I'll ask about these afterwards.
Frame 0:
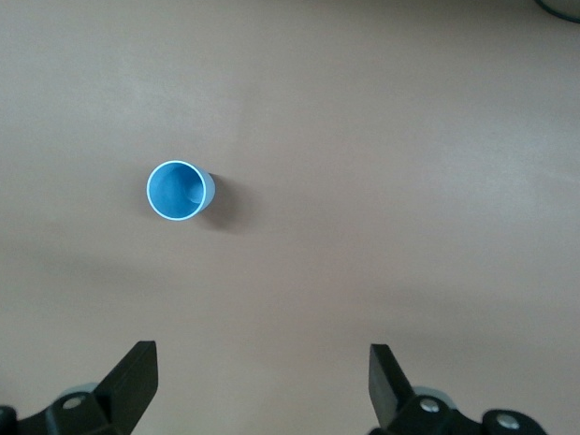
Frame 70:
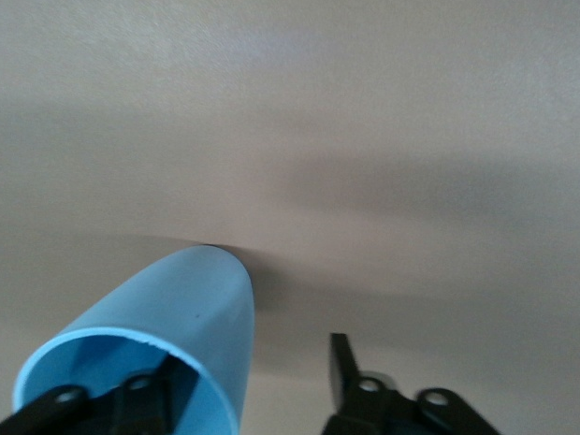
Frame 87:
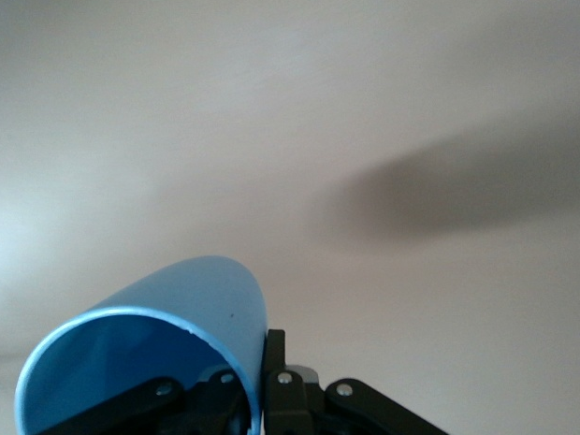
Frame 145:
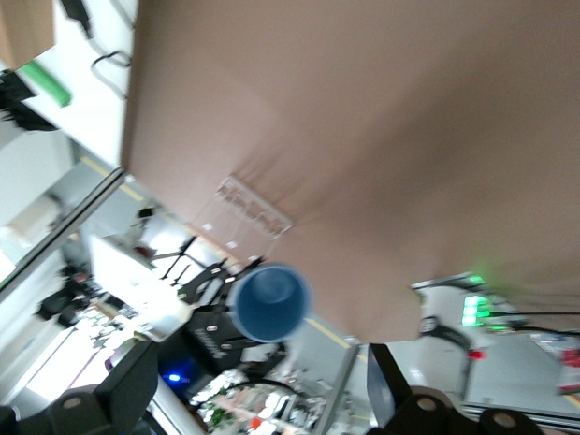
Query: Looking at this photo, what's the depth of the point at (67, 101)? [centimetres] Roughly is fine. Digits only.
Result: 113
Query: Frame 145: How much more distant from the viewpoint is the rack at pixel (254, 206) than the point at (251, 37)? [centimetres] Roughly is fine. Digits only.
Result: 44
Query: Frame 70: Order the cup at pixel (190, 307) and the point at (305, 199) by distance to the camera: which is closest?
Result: cup at pixel (190, 307)
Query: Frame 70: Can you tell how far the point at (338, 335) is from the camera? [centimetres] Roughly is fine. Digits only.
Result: 15
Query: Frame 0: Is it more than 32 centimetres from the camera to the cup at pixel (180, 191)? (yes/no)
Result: Yes.
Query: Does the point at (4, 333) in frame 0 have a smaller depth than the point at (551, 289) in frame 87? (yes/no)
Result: No.
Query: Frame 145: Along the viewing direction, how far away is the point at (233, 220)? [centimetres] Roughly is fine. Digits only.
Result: 114
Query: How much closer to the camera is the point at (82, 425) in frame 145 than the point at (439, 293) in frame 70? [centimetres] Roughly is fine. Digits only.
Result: 12
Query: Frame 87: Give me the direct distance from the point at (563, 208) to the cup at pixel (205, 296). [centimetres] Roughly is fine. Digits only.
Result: 27
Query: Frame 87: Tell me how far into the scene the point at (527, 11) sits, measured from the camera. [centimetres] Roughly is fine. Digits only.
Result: 22
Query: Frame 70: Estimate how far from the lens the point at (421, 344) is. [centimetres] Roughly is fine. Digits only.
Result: 23
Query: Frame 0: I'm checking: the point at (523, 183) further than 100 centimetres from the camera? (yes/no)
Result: No.
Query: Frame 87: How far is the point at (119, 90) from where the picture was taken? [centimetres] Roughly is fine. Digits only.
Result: 36
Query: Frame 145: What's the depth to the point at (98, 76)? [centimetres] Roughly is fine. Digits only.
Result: 97
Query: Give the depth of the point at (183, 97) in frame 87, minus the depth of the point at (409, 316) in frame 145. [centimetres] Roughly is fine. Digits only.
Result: -84
